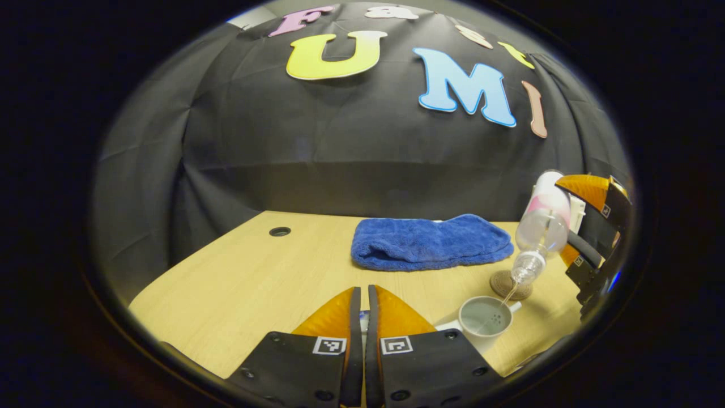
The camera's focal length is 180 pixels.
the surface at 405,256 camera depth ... 319 millimeters.
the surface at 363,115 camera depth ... 482 millimeters.
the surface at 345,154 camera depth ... 519 millimeters.
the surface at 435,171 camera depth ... 521 millimeters.
